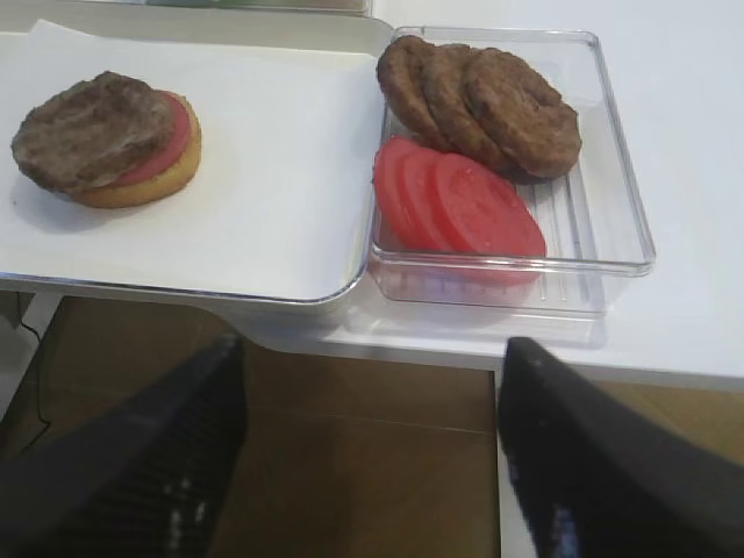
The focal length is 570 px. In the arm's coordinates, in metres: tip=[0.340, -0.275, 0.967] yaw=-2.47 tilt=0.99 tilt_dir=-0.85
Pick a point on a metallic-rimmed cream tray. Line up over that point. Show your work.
Metallic-rimmed cream tray: pixel (306, 35)
Spot straight below the gripper: (395, 522)
Gap right in the image: about -0.061 m
Gap up in the image: about 0.341 m
Image right, in the arm's axes = (cos(yaw), sin(yaw)) = (cos(-2.47), sin(-2.47)) = (-0.783, -0.622)
Image up, in the arm's axes = (-sin(yaw), cos(yaw)) = (0.622, -0.783)
Move = gap right * image right + gap up * image up = -0.061 * (-0.783, -0.622) + 0.341 * (0.622, -0.783) = (0.260, -0.229) m
New position = tip + move = (0.340, -0.275) + (0.260, -0.229) = (0.600, -0.504) m
Distance to move = sqrt(0.260^2 + (-0.229)^2) = 0.346 m
Lined up before moving (within 0.02 m)? 0.346 >= 0.02, so no
